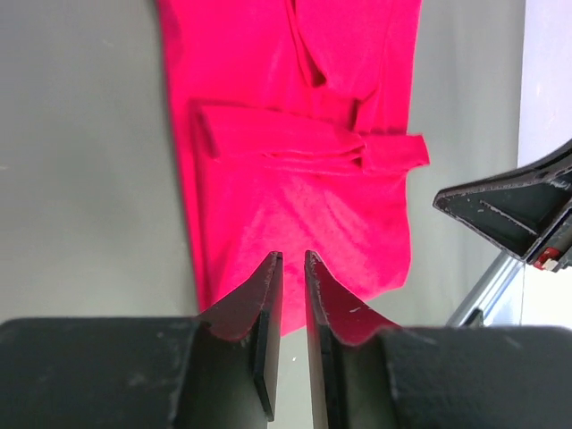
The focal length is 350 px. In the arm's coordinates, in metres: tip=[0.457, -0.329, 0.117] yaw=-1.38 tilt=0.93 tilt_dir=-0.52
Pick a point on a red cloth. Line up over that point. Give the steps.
Red cloth: pixel (290, 93)
Going straight down, the gripper lands at: (206, 226)
Gap right in the picture ≈ 0.068 m
Gap up in the picture ≈ 0.081 m
Picture right, in the arm's axes = (cos(yaw), sin(yaw)) = (cos(-1.38), sin(-1.38)) = (0.190, -0.982)
Picture up, in the arm's axes = (-sin(yaw), cos(yaw)) = (0.982, 0.190)
Move = gap right × picture right + gap up × picture up = 0.068 × (0.190, -0.982) + 0.081 × (0.982, 0.190) = (0.092, -0.051) m
Goal = tip + move = (0.457, -0.329) + (0.092, -0.051) = (0.549, -0.380) m
Length of the move = √(0.092² + (-0.051)²) = 0.105 m
Already lined up (within 0.02 m)? 0.105 ≥ 0.02, so no
